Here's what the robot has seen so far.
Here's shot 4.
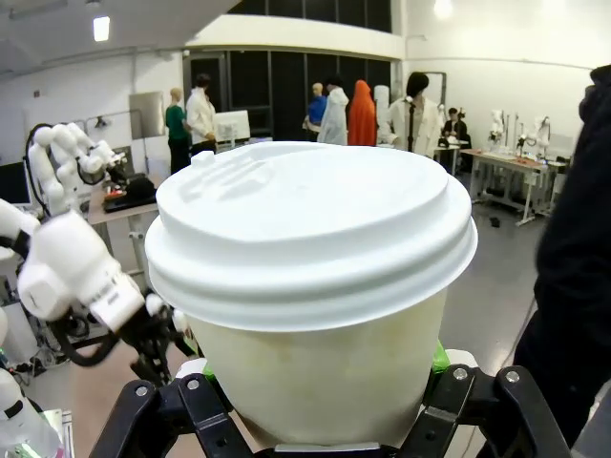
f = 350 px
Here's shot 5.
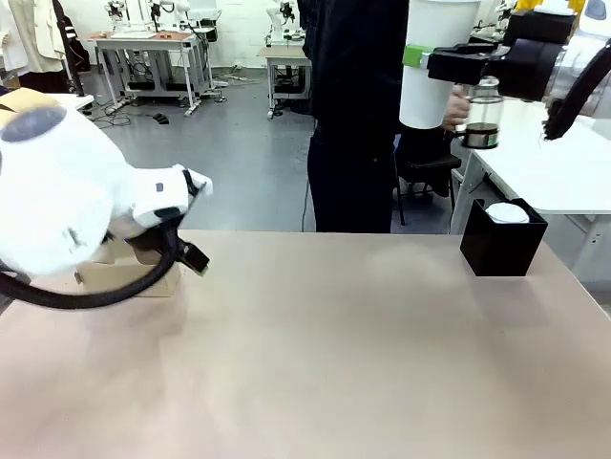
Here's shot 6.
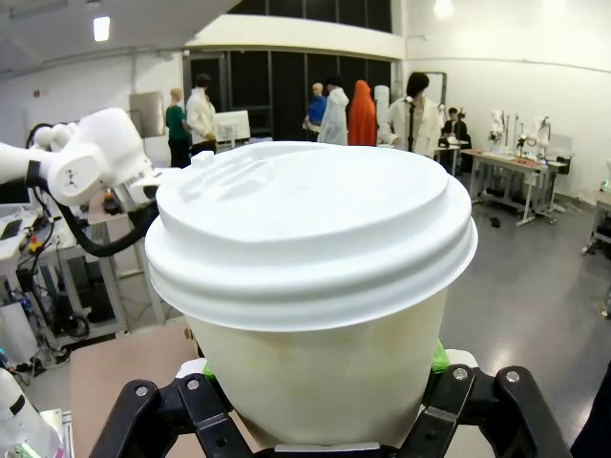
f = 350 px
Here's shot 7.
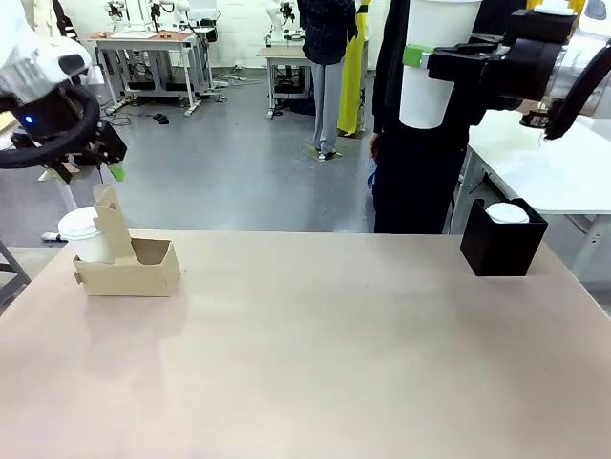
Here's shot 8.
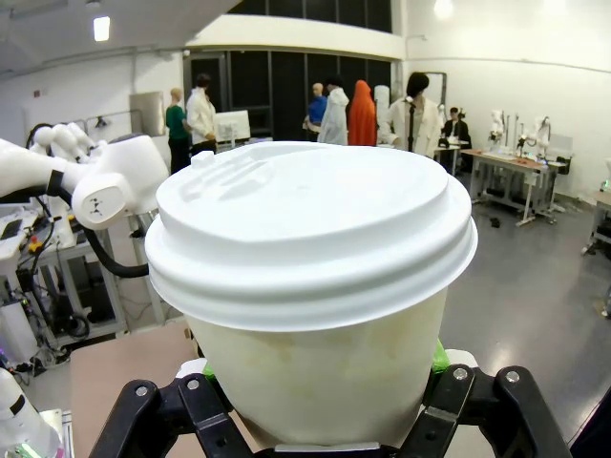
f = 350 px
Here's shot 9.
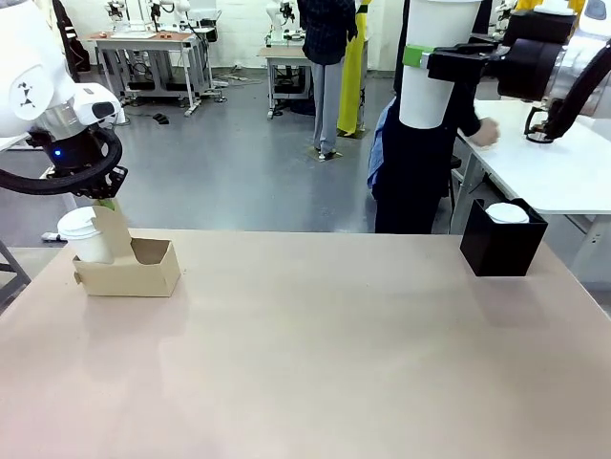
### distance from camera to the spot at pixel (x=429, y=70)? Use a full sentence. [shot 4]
Looking through the camera, the spot at pixel (x=429, y=70) is about 6.9 m away.

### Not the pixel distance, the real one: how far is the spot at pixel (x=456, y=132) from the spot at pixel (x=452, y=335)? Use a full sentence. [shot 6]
Going straight from the spot at pixel (x=456, y=132) to the spot at pixel (x=452, y=335) covers 4.9 m.

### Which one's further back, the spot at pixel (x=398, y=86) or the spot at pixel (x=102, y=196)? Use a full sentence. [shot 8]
Of the spot at pixel (x=398, y=86) and the spot at pixel (x=102, y=196), the more remote from the camera is the spot at pixel (x=398, y=86).

